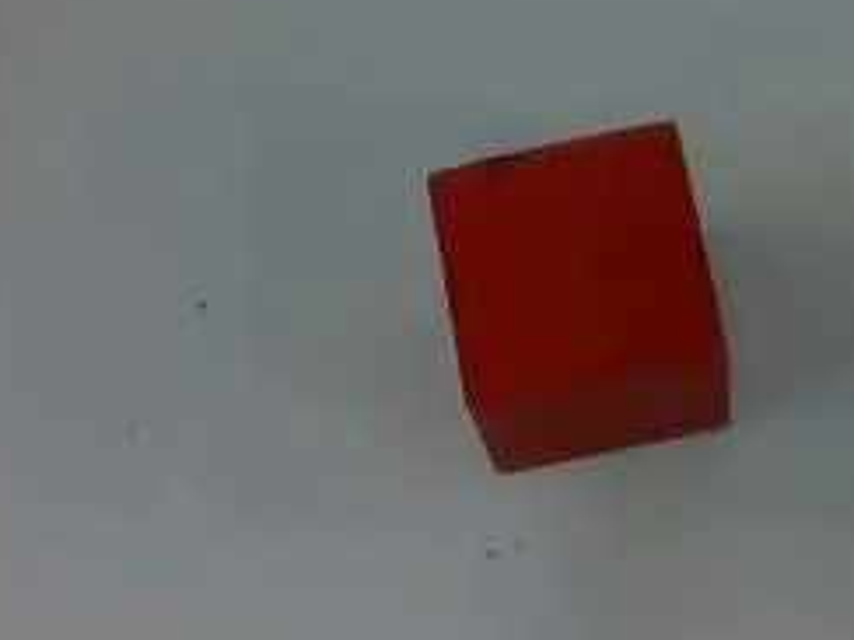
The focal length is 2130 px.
the red cube at (586, 313) grip opening:
4.8 centimeters
the red cube at (586, 313) observed depth:
39.7 centimeters
